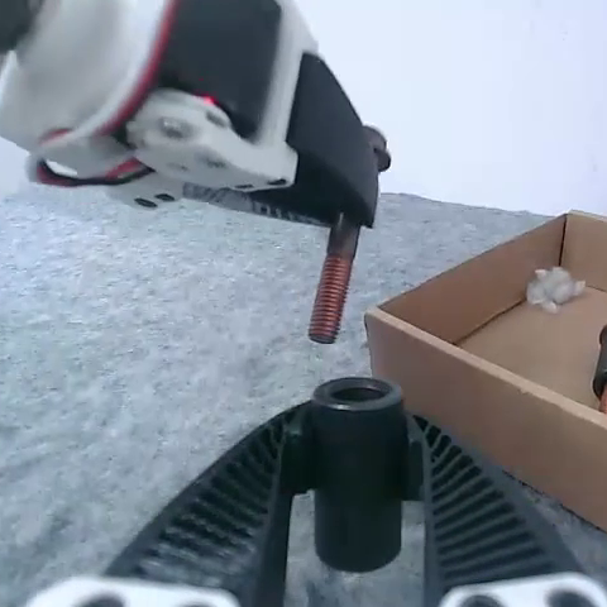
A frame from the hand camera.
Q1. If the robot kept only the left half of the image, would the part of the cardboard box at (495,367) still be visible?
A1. no

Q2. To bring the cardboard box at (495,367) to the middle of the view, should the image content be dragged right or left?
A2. left

